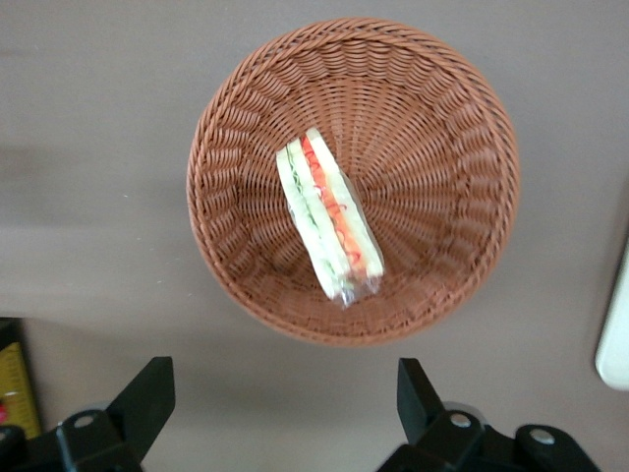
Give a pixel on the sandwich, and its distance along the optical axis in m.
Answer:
(329, 221), 0.300 m

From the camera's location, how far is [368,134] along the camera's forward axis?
1.175 feet

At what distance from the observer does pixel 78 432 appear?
0.10 meters

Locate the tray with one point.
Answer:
[614,324]

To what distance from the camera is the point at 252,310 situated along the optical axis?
375 millimetres

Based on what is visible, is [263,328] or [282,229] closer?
[282,229]

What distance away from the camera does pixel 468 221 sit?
14.56 inches

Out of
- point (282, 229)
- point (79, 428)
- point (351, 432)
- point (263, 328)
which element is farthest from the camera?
point (351, 432)

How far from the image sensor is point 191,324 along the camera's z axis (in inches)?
17.46

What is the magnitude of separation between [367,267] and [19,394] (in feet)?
1.48

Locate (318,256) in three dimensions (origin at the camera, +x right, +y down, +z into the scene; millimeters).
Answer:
(1, 11, 292)

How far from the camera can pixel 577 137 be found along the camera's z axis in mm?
369

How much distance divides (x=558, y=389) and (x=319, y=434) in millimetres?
296

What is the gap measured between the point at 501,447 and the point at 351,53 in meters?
0.31

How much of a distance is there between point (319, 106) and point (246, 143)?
0.08m

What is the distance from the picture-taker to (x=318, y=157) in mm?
326

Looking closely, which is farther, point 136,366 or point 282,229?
point 136,366

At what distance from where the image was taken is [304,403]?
1.550 feet

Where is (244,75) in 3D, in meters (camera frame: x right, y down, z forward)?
(-0.060, -0.136, 0.312)

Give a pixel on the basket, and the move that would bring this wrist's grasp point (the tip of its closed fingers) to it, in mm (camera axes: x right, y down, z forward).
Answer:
[442, 147], offset (132, -141, 200)
